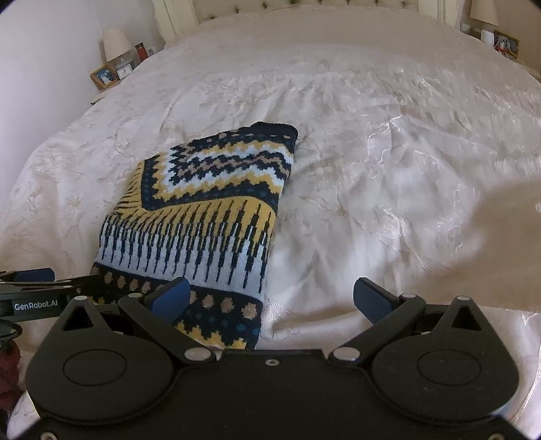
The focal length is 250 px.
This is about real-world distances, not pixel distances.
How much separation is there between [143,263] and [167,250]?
0.03 metres

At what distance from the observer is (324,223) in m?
0.24

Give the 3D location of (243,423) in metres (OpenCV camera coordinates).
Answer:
(-0.006, 0.037, 0.036)

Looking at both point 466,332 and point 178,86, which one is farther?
point 178,86

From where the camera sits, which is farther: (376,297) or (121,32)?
(121,32)

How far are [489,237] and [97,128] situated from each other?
33.05 inches

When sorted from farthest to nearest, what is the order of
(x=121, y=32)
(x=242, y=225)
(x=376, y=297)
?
1. (x=121, y=32)
2. (x=242, y=225)
3. (x=376, y=297)

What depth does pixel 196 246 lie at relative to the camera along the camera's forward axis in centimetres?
21.1

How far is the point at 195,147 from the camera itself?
1.024 feet

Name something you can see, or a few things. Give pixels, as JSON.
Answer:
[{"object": "tufted headboard", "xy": [270, 3]}]

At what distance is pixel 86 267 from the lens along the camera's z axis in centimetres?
27.2

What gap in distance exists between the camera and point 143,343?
0.185 feet

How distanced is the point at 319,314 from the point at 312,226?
0.09 meters

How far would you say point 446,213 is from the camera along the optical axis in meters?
0.22

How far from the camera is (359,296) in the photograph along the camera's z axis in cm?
11.8

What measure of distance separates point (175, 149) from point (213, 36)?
92.7 cm

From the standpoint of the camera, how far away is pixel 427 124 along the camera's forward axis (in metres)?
0.31

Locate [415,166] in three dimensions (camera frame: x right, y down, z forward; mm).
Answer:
(168, -69, 264)
